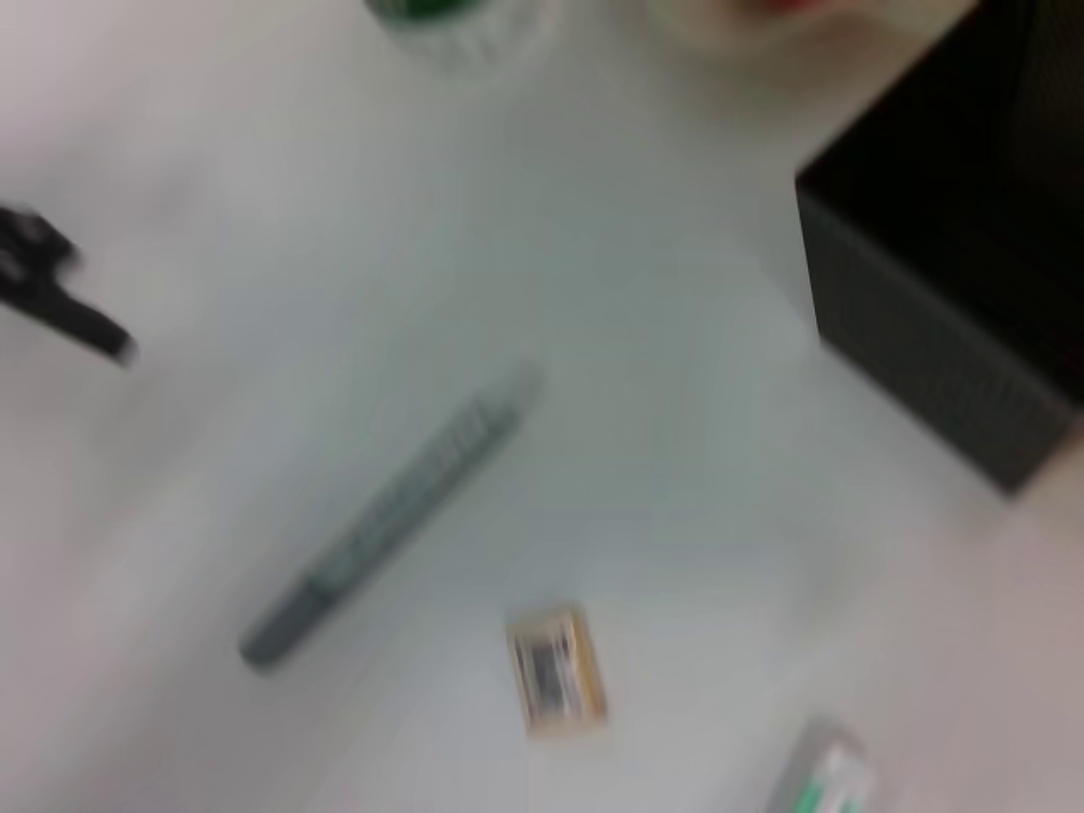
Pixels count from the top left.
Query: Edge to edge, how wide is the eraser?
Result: 2.4cm
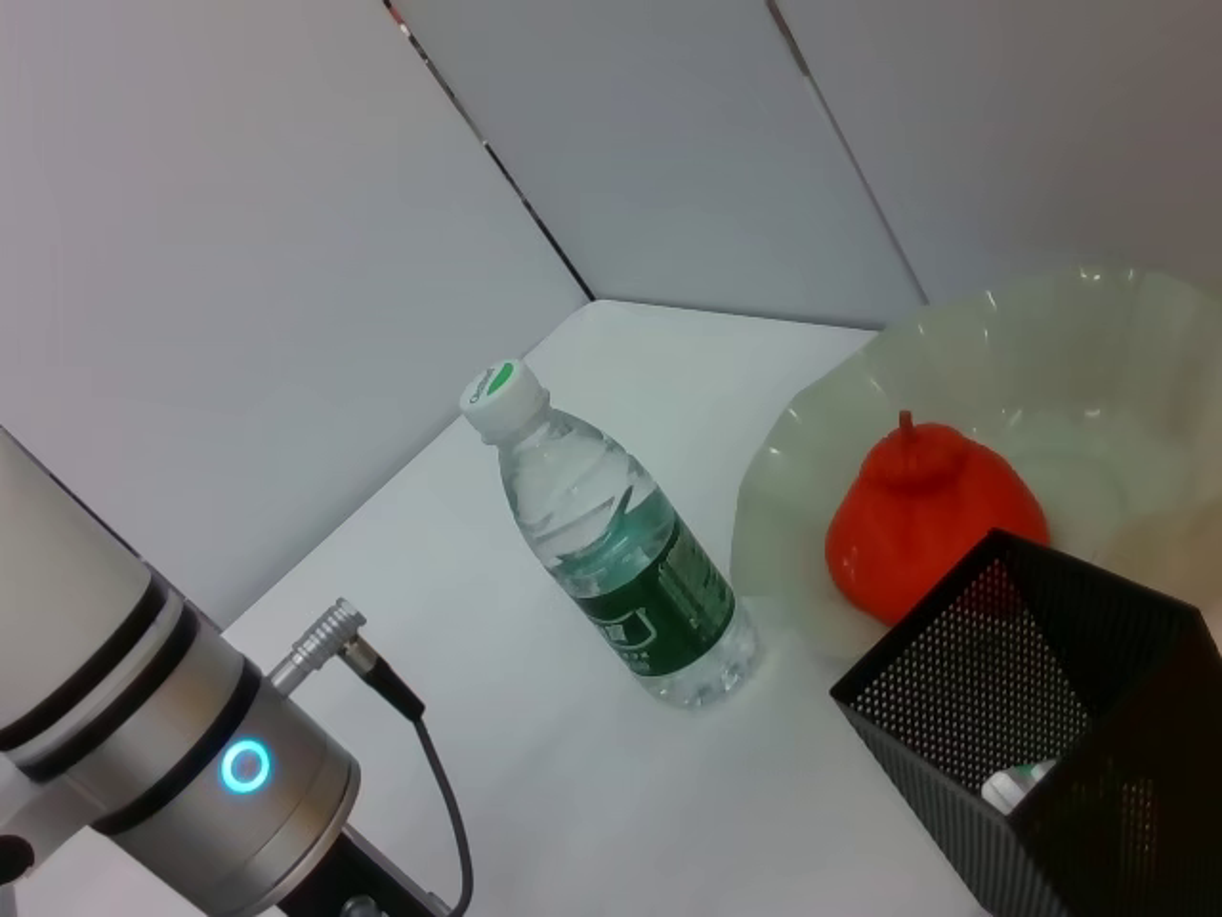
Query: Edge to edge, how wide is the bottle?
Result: 5.9cm
